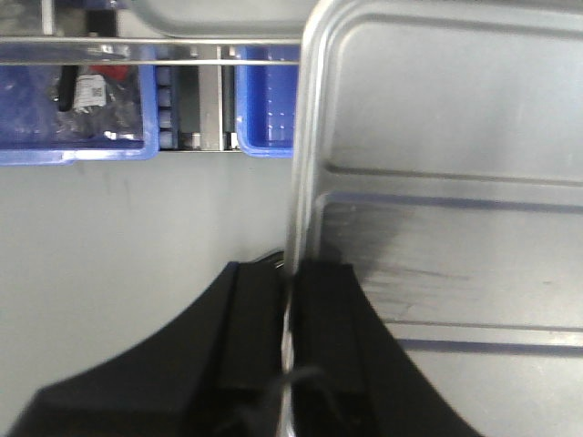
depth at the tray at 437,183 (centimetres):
12
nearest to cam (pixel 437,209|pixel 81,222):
pixel 437,209
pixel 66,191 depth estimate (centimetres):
91
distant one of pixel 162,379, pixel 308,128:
pixel 308,128
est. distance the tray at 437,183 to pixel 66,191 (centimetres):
92
